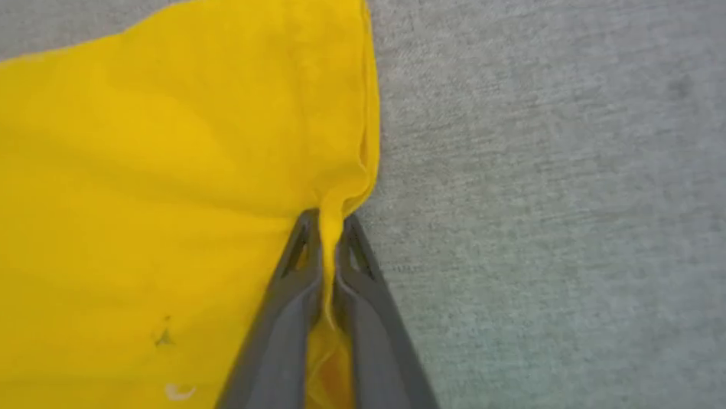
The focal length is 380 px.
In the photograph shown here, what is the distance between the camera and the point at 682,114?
9.1cm

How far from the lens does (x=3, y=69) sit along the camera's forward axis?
98mm

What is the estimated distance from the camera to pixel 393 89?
9.3 cm

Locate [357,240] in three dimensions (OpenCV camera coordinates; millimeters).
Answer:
(-1, 8, 87)

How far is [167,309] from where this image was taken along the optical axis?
0.098 metres

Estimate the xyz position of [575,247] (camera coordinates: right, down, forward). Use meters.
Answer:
(0.048, 0.010, 0.093)

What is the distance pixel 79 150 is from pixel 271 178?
57 mm

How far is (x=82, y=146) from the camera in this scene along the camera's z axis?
0.313 feet

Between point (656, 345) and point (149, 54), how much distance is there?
0.143 metres

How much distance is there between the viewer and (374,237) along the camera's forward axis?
95 millimetres

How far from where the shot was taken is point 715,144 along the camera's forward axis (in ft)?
0.298

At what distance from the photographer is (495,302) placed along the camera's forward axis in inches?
3.73

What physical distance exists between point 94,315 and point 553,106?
133 millimetres

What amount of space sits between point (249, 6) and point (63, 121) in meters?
0.063

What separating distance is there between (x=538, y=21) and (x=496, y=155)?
33 millimetres

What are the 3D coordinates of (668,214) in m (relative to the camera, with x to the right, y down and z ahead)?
(0.068, 0.002, 0.092)

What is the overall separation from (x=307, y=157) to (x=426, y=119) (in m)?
0.030

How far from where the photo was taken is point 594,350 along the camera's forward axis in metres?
0.094
